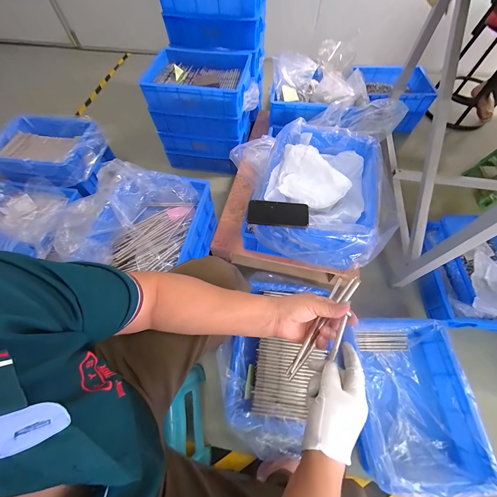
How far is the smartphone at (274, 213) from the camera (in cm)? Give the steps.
Edges: (247, 211), (309, 216)
Real size across the line of sight ~ 16.5 cm
Apparent size = sqrt((309 - 247)**2 + (216 - 211)**2) = 62 px
Focal length ~ 230 px
Depth = focal length * real size / apparent size = 230 * 16.5 / 62 = 61.2 cm
